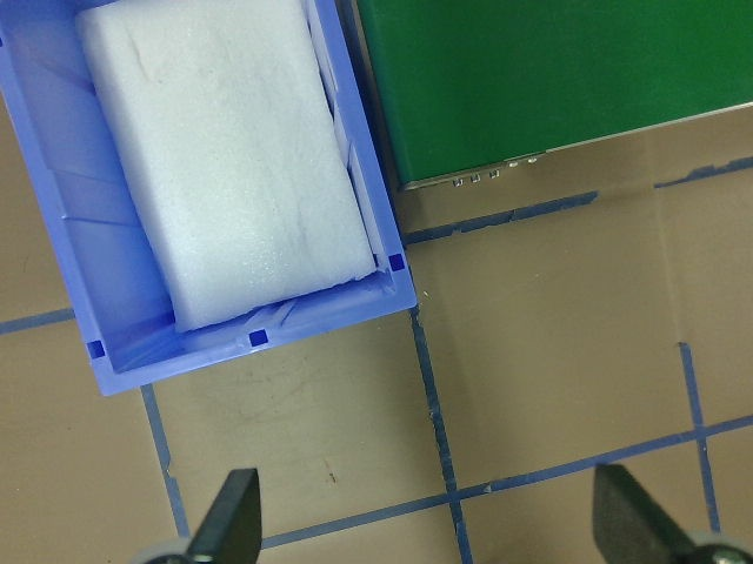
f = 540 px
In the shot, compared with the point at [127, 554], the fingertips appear higher.
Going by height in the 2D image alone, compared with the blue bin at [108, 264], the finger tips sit lower.
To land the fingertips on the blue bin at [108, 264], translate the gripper 0.192 m left, 0.049 m up and 0.207 m forward.
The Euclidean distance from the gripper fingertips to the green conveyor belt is 0.319 m.
